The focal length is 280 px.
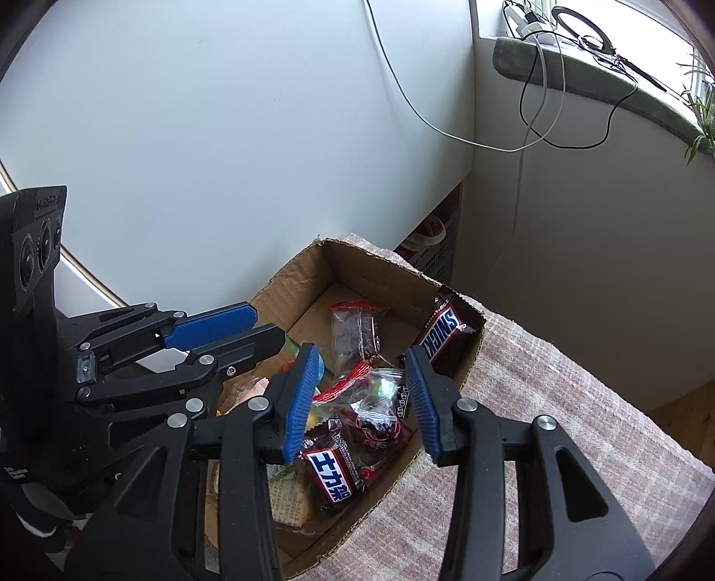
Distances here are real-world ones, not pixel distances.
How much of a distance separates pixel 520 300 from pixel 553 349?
21.45 inches

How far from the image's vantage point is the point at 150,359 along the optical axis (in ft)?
0.665

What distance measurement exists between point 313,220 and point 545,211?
0.468 m

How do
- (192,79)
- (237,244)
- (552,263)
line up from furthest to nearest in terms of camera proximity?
(552,263), (237,244), (192,79)

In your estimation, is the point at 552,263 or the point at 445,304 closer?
the point at 445,304

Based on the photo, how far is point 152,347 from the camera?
0.119 meters

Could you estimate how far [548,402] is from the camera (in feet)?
0.585

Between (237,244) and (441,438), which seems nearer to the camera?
(441,438)

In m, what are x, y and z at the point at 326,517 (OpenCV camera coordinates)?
(-0.024, 0.175, 0.149)

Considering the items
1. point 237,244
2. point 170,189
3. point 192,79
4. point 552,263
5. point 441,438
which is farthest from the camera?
point 552,263

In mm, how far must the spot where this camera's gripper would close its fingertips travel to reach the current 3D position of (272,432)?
66

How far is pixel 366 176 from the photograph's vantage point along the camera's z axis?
0.327 metres

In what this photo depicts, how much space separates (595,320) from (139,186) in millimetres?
839

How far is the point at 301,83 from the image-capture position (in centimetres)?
19.7

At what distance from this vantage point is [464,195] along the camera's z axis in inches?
24.66

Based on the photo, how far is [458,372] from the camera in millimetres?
178

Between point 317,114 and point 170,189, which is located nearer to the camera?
point 170,189

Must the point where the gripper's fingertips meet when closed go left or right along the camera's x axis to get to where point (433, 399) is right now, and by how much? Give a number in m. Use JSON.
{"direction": "right", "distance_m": 0.023}

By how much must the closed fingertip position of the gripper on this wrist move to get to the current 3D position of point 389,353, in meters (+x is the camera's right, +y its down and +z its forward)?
(0.025, 0.025, 0.104)

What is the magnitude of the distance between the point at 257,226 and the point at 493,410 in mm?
269

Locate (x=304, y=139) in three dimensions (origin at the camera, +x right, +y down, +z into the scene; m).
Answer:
(-0.053, -0.137, 0.235)

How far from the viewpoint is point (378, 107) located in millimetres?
277

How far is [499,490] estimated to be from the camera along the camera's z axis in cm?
4.2

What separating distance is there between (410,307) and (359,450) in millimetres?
124

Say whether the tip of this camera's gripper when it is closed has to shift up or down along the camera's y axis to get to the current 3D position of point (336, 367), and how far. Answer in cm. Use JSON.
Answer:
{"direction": "down", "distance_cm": 3.2}

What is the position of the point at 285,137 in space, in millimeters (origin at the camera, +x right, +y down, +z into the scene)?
(-67, -131, 219)
